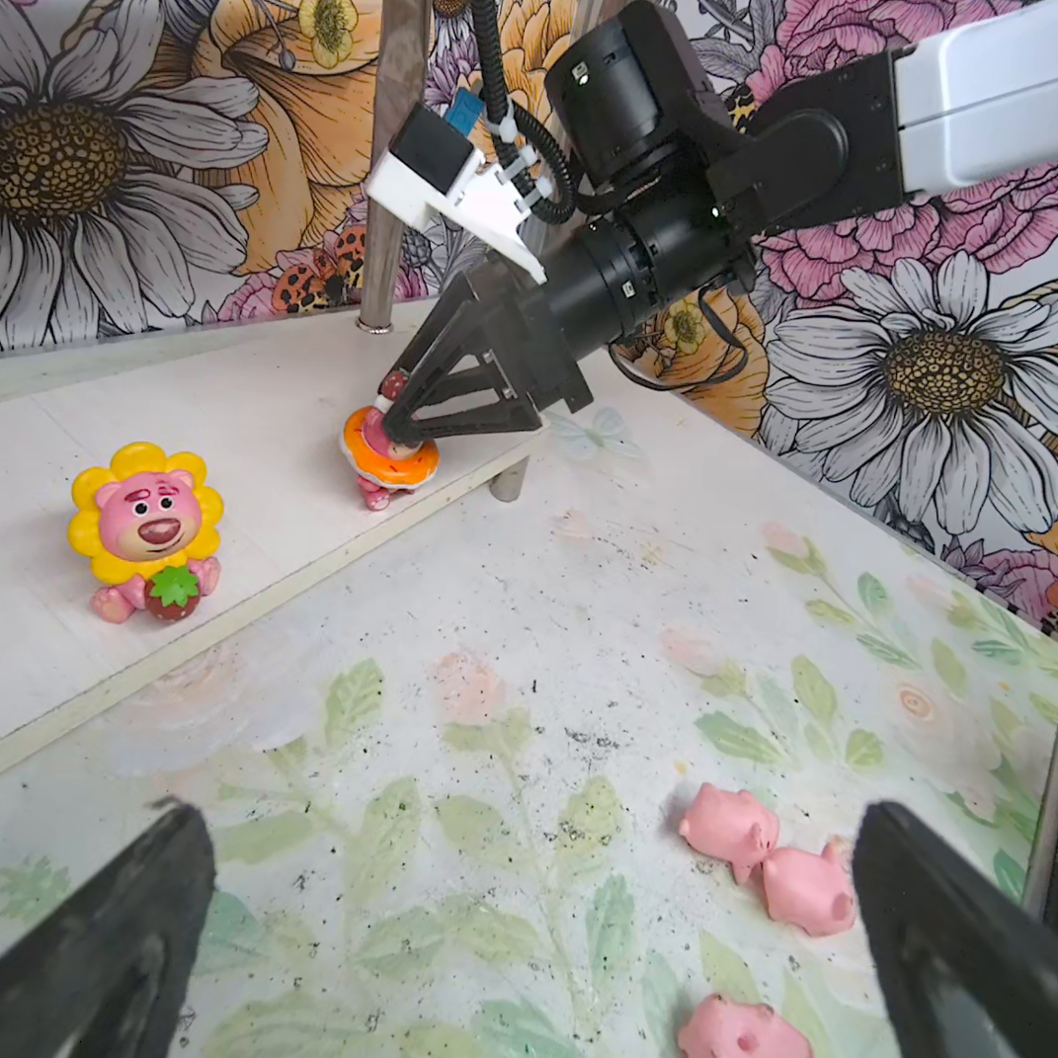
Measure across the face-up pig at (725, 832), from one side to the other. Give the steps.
Actual size ≈ 3.5 cm
Edges: (708, 855), (754, 796)
Size in the image = √((754 − 708)² + (855 − 796)²) = 75 px
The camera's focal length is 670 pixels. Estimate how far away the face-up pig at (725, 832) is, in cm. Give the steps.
Depth = focal length × actual size / size in the image = 670 × 3.5 / 75 = 31.3 cm
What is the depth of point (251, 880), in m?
0.279
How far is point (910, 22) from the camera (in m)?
0.608
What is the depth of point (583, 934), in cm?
29.6
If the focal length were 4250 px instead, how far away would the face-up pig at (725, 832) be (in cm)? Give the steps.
Depth = focal length × actual size / size in the image = 4250 × 3.5 / 75 = 198.3 cm
